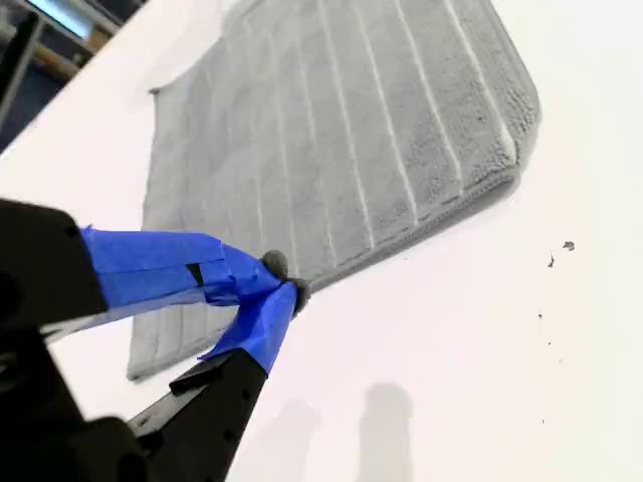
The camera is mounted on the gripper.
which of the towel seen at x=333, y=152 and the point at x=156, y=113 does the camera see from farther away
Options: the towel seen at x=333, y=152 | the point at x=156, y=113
the point at x=156, y=113
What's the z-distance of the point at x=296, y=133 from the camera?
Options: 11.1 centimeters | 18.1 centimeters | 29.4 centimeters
29.4 centimeters
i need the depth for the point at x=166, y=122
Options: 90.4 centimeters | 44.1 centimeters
44.1 centimeters
